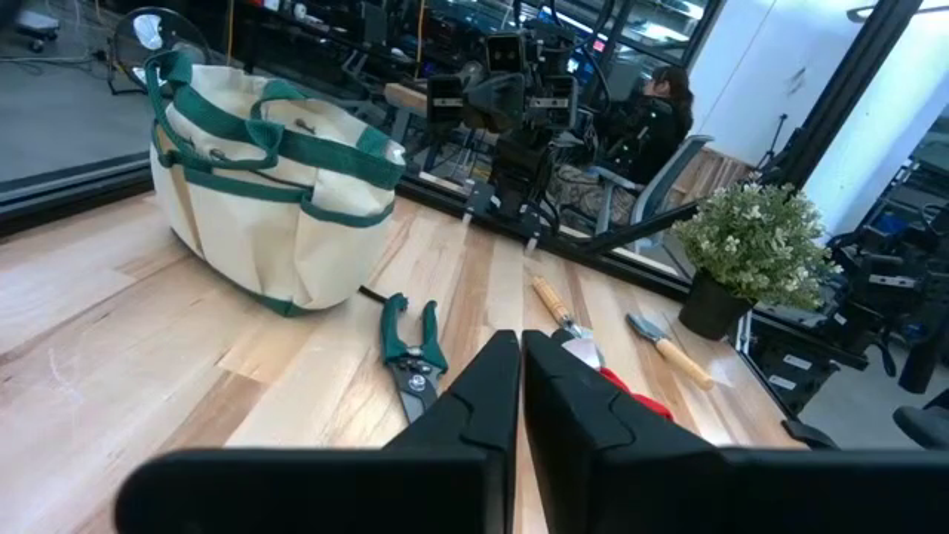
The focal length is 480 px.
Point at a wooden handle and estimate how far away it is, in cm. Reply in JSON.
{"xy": [670, 350], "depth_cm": 57.5}
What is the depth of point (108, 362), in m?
0.294
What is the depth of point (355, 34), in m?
3.653
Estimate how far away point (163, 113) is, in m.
0.360
